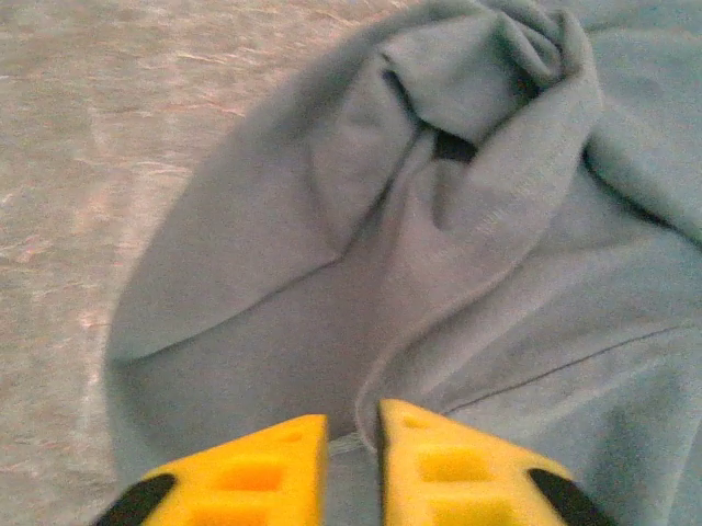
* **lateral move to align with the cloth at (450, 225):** 4 centimeters to the right
